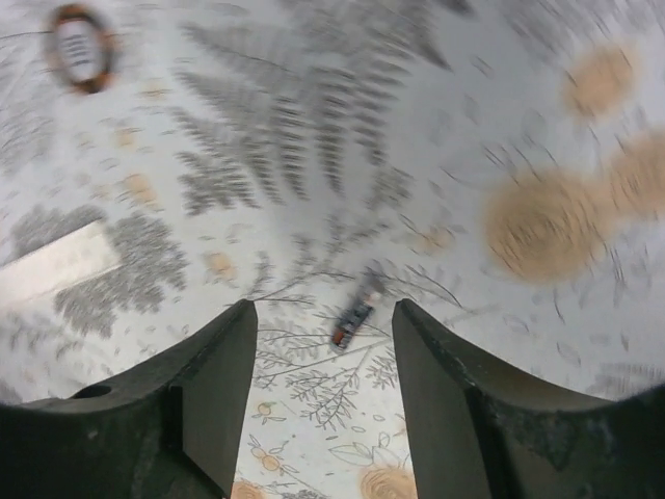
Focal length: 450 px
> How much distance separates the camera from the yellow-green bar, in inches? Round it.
Not in this picture
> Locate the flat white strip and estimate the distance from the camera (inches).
(48, 268), 11 inches
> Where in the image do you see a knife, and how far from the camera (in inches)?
Not in the image
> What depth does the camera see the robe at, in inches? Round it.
Not in view
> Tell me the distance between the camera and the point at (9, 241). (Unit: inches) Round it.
11 inches
